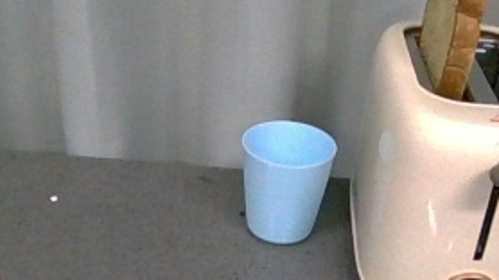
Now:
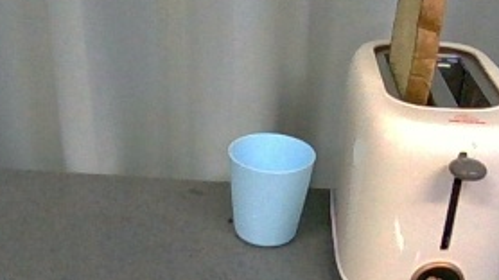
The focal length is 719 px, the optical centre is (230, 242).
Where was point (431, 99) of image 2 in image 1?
[468, 92]
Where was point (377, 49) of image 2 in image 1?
[407, 31]
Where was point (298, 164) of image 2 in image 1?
[318, 157]
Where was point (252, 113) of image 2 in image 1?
[267, 97]
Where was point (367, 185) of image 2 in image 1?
[394, 187]
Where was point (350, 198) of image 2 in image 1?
[376, 198]
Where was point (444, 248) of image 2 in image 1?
[477, 259]
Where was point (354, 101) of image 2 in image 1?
[381, 90]
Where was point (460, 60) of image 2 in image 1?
[497, 45]
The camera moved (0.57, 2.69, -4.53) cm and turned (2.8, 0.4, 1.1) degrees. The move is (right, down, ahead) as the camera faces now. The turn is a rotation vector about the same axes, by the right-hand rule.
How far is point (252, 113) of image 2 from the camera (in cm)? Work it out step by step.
In image 1: (267, 97)
Lens distortion: small
With the camera's turn undone = (267, 97) rotated by (-2.8, -0.4, -1.1) degrees = (259, 133)
Disparity in y = 133 - 113 = 20 px
Pixels from centre = 133 - 242 = -109 px
Depth = (focal length * move down - pixels from centre * move ahead) / disparity = (719 * 2.69 - (-109) * (-4.53)) / 20 = (1934.11 - 493.77) / 20 = 1440.34 / 20 = 72.0 cm
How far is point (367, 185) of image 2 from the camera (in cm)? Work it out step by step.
In image 1: (394, 187)
Lens distortion: small
With the camera's turn undone = (394, 187) rotated by (-2.8, -0.4, -1.1) degrees = (388, 219)
Disparity in y = 219 - 185 = 34 px
Pixels from centre = 219 - 242 = -23 px
Depth = (focal length * move down - pixels from centre * move ahead) / disparity = (719 * 2.69 - (-23) * (-4.53)) / 34 = (1934.11 - 104.19) / 34 = 1829.92 / 34 = 53.8 cm
